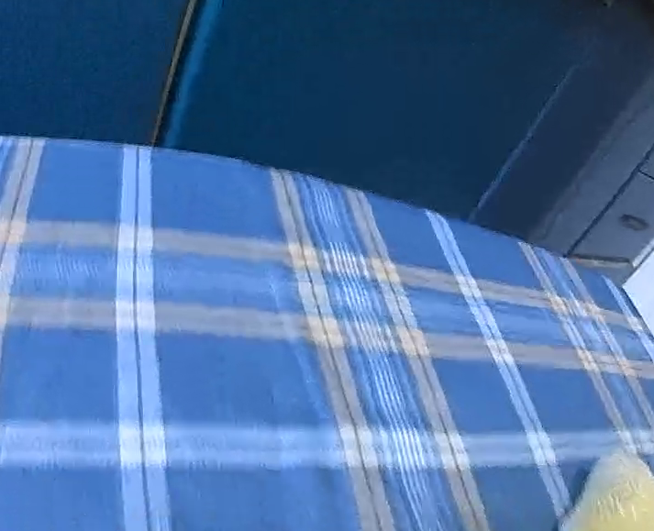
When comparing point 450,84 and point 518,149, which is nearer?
point 450,84

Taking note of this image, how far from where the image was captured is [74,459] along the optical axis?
0.129 m

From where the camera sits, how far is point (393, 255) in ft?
0.847

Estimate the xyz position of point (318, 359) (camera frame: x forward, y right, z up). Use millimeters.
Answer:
(190, -3, -32)

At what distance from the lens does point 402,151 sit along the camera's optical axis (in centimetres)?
62.1

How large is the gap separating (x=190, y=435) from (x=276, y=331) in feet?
0.176

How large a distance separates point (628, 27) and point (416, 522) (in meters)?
0.727

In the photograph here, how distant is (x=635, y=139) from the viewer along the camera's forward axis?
855mm

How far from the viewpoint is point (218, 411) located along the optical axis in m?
0.159

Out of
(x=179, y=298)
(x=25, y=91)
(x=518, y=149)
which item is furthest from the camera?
(x=518, y=149)

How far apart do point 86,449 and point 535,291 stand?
0.242 meters

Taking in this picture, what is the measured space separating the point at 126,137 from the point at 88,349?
327 mm

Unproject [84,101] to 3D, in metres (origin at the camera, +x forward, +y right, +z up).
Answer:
(0.396, -0.176, 0.136)

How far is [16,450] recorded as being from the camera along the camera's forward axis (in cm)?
12.4

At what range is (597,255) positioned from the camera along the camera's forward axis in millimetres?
1160

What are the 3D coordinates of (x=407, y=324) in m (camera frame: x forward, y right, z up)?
(0.225, 0.032, -0.023)

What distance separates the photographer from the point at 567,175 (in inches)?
32.96

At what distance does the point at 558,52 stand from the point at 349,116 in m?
0.289

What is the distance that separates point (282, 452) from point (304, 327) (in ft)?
0.175

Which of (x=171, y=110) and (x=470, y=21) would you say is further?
(x=470, y=21)

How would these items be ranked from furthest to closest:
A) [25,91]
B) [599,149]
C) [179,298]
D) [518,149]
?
[599,149], [518,149], [25,91], [179,298]

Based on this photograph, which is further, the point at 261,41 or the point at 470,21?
the point at 470,21

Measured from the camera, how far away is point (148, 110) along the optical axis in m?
0.434
